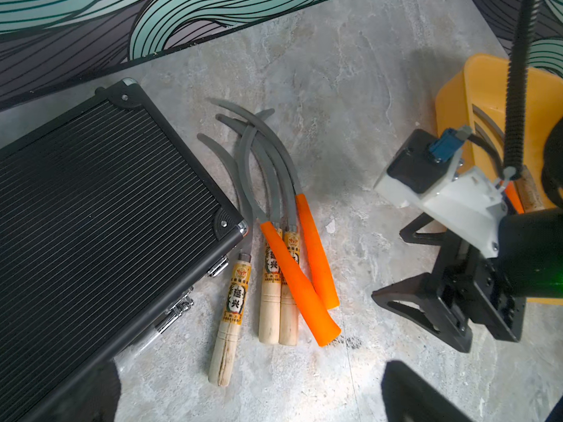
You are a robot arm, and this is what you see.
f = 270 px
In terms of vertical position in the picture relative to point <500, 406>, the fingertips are further up.
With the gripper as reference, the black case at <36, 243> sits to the left.
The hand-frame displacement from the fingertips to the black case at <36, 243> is 7.4 inches left, 1.5 inches down and 5.6 inches forward.
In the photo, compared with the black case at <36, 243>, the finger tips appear lower.
